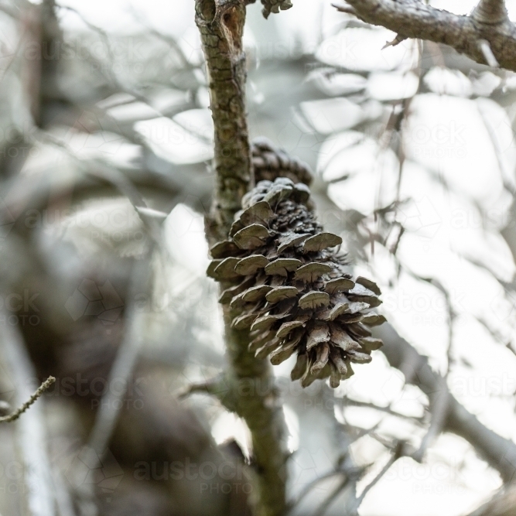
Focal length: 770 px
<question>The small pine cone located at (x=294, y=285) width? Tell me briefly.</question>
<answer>The small pine cone located at (x=294, y=285) is roughly 51 millimetres across.</answer>
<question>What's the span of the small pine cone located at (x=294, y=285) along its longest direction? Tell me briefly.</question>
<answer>At full length, the small pine cone located at (x=294, y=285) measures close to 85 millimetres.</answer>
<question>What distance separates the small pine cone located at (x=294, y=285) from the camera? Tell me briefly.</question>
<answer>The small pine cone located at (x=294, y=285) has a depth from the camera of 314 millimetres.</answer>
